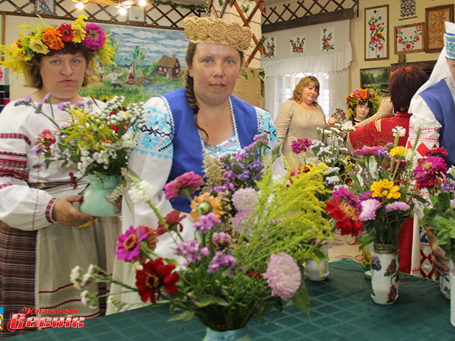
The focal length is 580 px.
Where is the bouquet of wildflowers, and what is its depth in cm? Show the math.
Location: (223, 253)
Endpoints: (83, 294), (325, 221)
Size in the image = √((325 − 83)² + (294 − 221)²) = 253 px
Physical size ≈ 44.0 cm
Distance = focal length × physical size ÷ size in the image = 580 × 44.0 ÷ 253 = 100.9 cm
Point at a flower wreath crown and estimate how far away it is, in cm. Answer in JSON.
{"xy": [55, 43], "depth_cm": 183.3}
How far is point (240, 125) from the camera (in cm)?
174.4
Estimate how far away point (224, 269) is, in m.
0.974
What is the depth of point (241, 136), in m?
1.733
